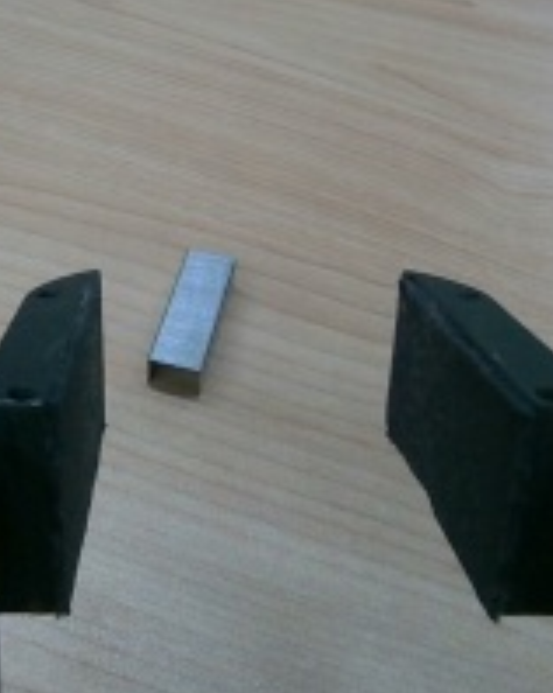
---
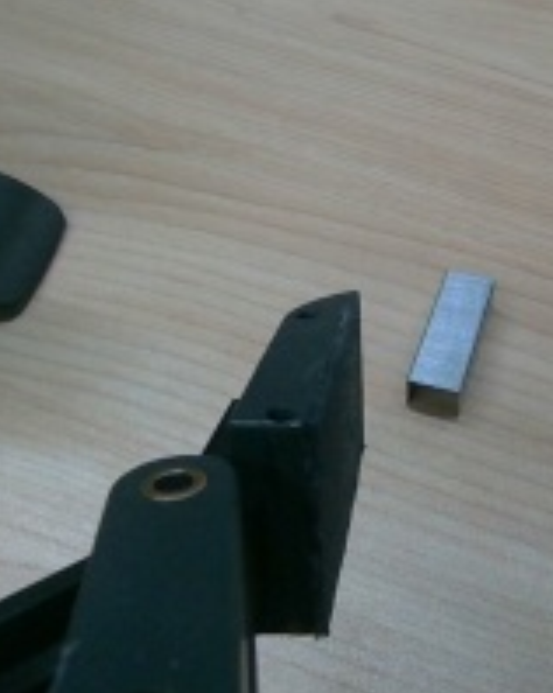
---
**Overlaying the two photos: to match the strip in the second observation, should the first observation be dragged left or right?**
right

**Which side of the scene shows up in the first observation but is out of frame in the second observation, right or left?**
right

